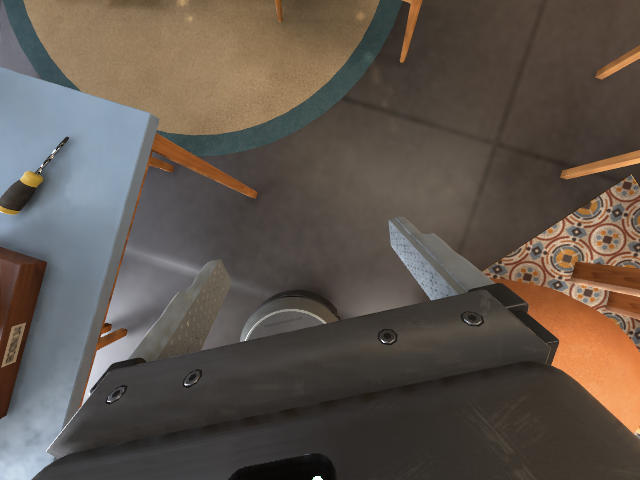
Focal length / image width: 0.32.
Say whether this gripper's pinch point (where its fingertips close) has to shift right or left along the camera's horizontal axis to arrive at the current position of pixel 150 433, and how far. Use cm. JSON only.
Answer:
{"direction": "left", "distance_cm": 2.8}

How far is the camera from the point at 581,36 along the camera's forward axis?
1237mm

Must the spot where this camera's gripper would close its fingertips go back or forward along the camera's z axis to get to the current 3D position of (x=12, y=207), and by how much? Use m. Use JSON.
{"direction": "forward", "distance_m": 0.319}

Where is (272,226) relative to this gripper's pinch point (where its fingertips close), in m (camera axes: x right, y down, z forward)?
(-0.265, -0.086, 1.171)

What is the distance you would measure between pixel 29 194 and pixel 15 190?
0.018 m

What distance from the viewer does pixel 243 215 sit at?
4.352ft

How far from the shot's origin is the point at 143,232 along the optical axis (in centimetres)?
134.9

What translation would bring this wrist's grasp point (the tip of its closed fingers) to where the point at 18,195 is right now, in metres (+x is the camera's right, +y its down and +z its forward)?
(-0.607, -0.099, 0.315)

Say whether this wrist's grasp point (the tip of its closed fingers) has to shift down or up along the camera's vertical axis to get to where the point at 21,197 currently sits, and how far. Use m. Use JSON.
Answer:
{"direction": "up", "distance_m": 0.096}

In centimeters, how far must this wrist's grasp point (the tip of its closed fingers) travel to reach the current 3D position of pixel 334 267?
117.9

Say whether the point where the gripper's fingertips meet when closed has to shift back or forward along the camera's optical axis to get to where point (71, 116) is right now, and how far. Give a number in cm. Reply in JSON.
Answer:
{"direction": "forward", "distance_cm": 33.3}

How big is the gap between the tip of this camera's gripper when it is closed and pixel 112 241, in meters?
0.551

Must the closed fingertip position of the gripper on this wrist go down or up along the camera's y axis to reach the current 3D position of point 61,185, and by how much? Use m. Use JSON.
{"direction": "up", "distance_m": 0.125}

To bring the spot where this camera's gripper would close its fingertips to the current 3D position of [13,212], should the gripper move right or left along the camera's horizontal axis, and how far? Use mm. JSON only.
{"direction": "left", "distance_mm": 630}

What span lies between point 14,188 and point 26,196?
0.067 ft

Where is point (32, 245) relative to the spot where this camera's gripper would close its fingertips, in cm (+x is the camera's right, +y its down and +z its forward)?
(-61.4, 0.4, 34.4)

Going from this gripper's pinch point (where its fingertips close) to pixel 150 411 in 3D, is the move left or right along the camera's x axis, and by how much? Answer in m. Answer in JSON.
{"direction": "left", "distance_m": 0.031}

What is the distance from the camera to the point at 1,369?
0.474 metres

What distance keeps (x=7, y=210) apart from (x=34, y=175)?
0.088 meters

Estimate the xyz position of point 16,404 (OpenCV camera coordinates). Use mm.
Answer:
(-673, 365, 508)
